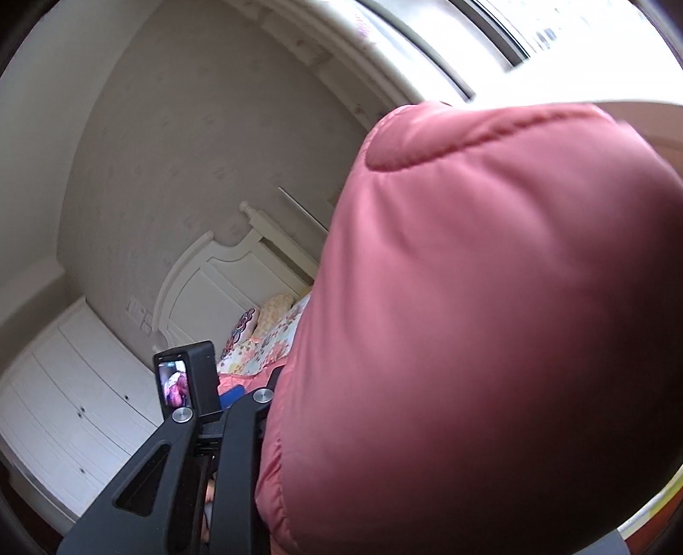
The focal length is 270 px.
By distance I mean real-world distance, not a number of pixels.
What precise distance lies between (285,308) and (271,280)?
0.207 meters

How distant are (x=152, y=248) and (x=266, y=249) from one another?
85.6 cm

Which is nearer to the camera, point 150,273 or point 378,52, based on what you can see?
point 378,52

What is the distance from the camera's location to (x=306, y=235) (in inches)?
52.66

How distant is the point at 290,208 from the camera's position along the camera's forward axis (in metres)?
1.291

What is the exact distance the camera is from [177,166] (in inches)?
48.48

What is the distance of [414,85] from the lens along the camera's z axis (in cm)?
46.6

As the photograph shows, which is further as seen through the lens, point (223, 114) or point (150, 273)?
point (150, 273)

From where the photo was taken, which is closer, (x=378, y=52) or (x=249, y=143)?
(x=378, y=52)

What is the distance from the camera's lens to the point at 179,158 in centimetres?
121.0

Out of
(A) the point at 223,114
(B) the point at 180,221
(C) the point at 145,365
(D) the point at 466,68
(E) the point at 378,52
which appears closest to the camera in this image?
(E) the point at 378,52

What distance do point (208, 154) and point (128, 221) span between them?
0.817 metres

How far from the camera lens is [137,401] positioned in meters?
1.553

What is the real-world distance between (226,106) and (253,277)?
3.119 ft

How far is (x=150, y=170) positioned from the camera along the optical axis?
1.240 m

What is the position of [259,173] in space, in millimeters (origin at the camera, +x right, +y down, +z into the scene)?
(-412, -520, 1234)

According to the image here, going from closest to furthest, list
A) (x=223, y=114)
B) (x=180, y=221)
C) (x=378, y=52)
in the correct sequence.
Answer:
(x=378, y=52) → (x=223, y=114) → (x=180, y=221)

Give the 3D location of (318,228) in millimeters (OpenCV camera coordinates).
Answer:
(-113, -244, 1321)

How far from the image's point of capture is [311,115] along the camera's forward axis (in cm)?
109.9

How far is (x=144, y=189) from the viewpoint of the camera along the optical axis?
129.2cm

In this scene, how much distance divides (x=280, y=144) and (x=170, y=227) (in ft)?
2.761

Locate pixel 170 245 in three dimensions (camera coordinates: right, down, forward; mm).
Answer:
(-1067, -201, 1426)

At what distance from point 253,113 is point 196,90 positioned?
414 mm
